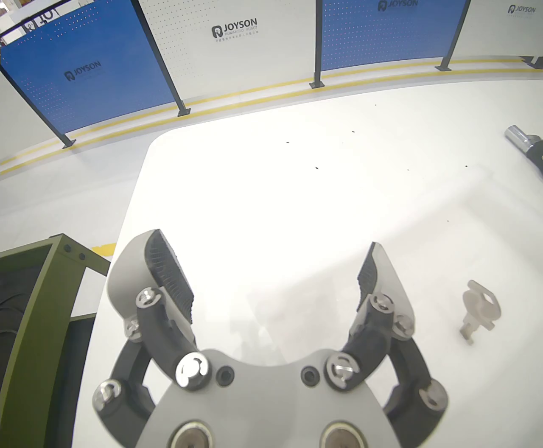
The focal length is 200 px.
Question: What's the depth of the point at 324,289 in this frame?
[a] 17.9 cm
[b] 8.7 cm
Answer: [a]

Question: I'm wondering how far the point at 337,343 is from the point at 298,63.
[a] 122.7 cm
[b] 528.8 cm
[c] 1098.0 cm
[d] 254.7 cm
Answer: [d]

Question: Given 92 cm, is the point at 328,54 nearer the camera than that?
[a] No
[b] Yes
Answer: [a]

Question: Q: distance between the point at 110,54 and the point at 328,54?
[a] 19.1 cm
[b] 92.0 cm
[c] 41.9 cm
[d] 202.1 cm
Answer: [d]

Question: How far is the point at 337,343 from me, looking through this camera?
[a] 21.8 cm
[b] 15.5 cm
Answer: [b]

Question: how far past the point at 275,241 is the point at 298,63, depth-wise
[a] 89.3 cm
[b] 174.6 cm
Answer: [b]

